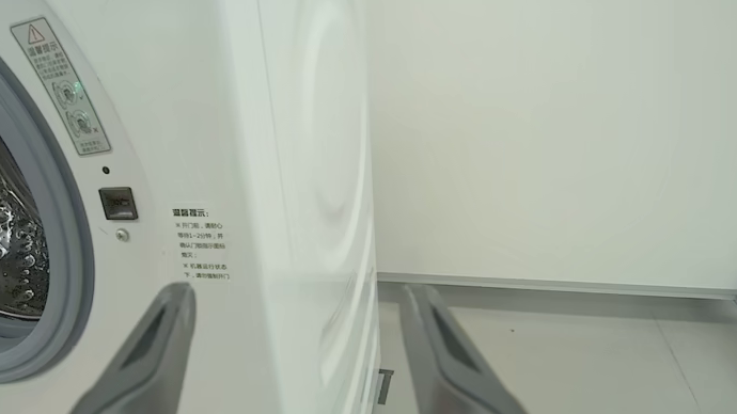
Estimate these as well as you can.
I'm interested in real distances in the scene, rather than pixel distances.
The distance from the point at (523,366) to the point at (244,17) is 0.76 metres.
The camera is separated from the point at (13,286) by 0.47 metres.
The 3D distance between the point at (663,402) and the point at (13,286) comes to 0.87 metres.
From the viewpoint of this photo, the point at (244,17) is 0.27 metres away.
